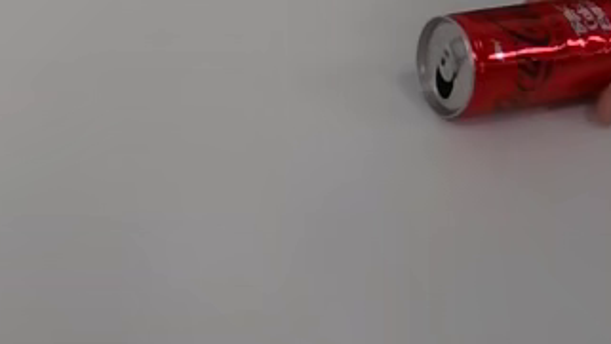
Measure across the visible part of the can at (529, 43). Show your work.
Physical size ≈ 5.1 cm
Edges: (524, 5), (538, 105)
Size in the image = √((538 - 524)² + (105 - 5)²) = 101 px
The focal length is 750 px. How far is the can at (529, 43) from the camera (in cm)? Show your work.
Depth = focal length × physical size / size in the image = 750 × 5.1 / 101 = 37.9 cm
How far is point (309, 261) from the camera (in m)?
0.316
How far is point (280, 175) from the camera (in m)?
0.359
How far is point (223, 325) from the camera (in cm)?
29.0
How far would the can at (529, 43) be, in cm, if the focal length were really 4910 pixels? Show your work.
Depth = focal length × physical size / size in the image = 4910 × 5.1 / 101 = 247.9 cm
